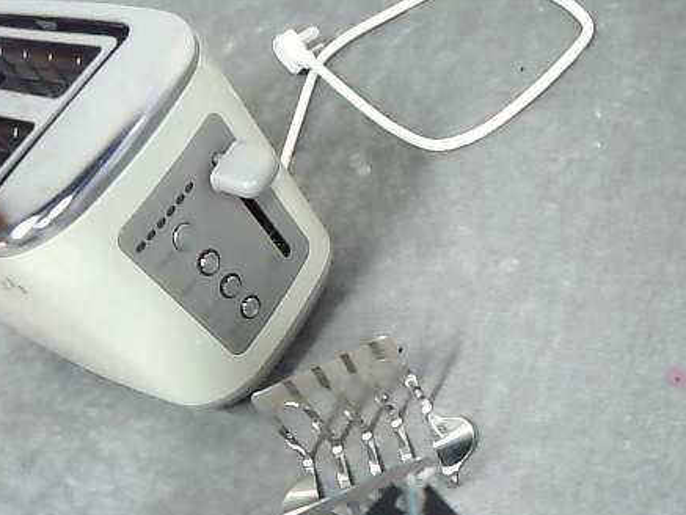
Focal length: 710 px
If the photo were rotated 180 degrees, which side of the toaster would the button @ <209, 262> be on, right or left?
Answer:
left
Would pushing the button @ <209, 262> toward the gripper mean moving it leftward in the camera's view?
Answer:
no
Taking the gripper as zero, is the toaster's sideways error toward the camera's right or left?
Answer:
left
